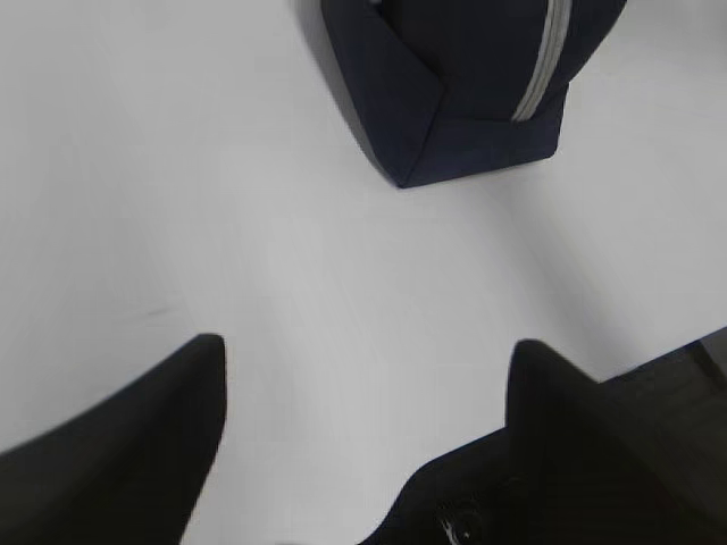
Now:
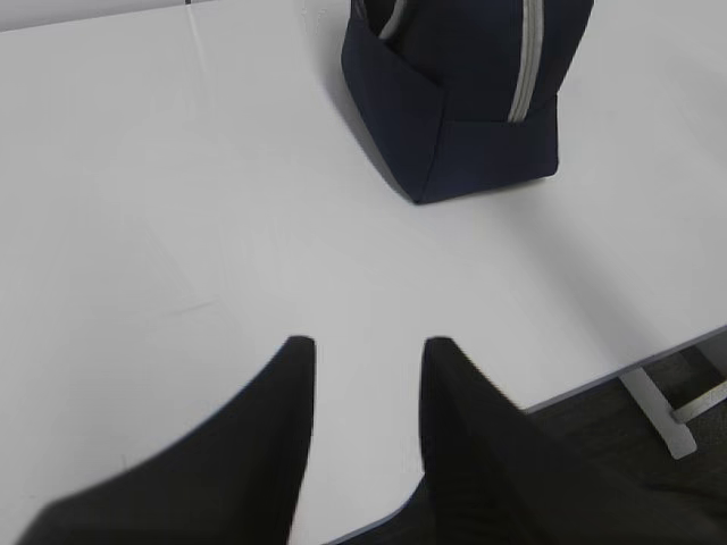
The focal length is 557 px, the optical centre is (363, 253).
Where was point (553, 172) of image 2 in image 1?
[551, 154]
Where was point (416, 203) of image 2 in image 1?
[398, 187]
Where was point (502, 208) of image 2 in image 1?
[491, 196]
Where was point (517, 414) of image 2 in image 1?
on the gripper
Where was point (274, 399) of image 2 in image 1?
on the gripper
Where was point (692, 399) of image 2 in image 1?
hidden
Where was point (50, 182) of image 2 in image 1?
out of view
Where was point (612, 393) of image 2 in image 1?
hidden
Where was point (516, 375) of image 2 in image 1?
[492, 397]
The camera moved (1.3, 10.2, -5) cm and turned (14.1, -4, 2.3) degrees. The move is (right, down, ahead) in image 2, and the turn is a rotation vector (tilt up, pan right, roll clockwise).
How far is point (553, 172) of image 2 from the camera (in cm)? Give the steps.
Match in image 1: (551, 154)
Lens distortion: small
Without the rotation = (551, 154) rotated by (-14.1, 4, -2.3) degrees = (591, 283)
Shift in y = 283 - 172 = 111 px
Pixels from centre = 283 - 253 = 30 px
Depth = (focal length * move down - pixels from centre * move ahead) / shift = (557 * 10.2 - 30 * (-5)) / 111 = (5681.4 - (-150)) / 111 = 5831.4 / 111 = 52.5 cm
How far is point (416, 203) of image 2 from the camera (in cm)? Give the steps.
Match in image 1: (398, 187)
Lens distortion: small
Without the rotation = (398, 187) rotated by (-14.1, 4, -2.3) degrees = (438, 323)
Shift in y = 323 - 203 = 120 px
Pixels from centre = 323 - 253 = 70 px
Depth = (focal length * move down - pixels from centre * move ahead) / shift = (557 * 10.2 - 70 * (-5)) / 120 = (5681.4 - (-350)) / 120 = 6031.4 / 120 = 50.3 cm
